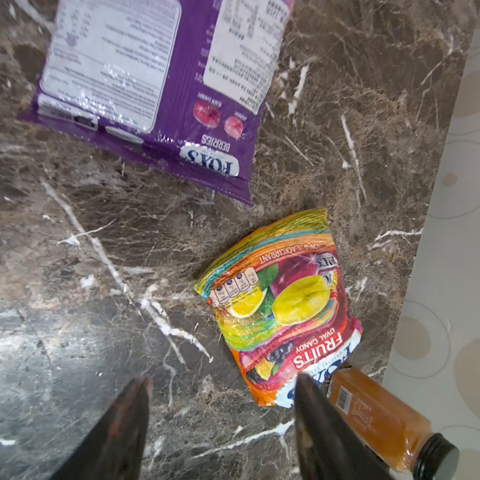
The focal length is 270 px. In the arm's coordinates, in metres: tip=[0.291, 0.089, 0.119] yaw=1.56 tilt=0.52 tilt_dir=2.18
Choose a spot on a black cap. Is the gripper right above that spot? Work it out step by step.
Black cap: at (438, 459)
Spot straight below the gripper: (153, 289)
Offset right in the picture: about 0.199 m
Offset up in the picture: about -0.135 m
Picture right, in the arm's axes = (cos(yaw), sin(yaw)) = (cos(1.56), sin(1.56)) = (0.011, 1.000)
Picture up, in the arm's axes = (-sin(yaw), cos(yaw)) = (-1.000, 0.011)
Move = offset right * picture right + offset up * picture up = 0.199 * (0.011, 1.000) + (-0.135) * (-1.000, 0.011) = (0.137, 0.198) m
Target = tip + move = (0.291, 0.089) + (0.137, 0.198) = (0.428, 0.287) m
Distance to move = sqrt(0.137^2 + 0.198^2) = 0.241 m
Lined up (within 0.02 m)? 0.241 >= 0.02, so no
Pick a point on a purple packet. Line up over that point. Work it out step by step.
Purple packet: at (161, 83)
Spot straight below the gripper: (153, 289)
Offset right in the picture: about 0.003 m
Offset up in the picture: about 0.118 m
Picture right, in the arm's axes = (cos(yaw), sin(yaw)) = (cos(1.56), sin(1.56)) = (0.011, 1.000)
Picture up, in the arm's axes = (-sin(yaw), cos(yaw)) = (-1.000, 0.011)
Move = offset right * picture right + offset up * picture up = 0.003 * (0.011, 1.000) + 0.118 * (-1.000, 0.011) = (-0.118, 0.004) m
Target = tip + move = (0.291, 0.089) + (-0.118, 0.004) = (0.173, 0.093) m
Distance to move = sqrt((-0.118)^2 + 0.004^2) = 0.118 m
Lined up before moving (within 0.02 m)? 0.118 >= 0.02, so no
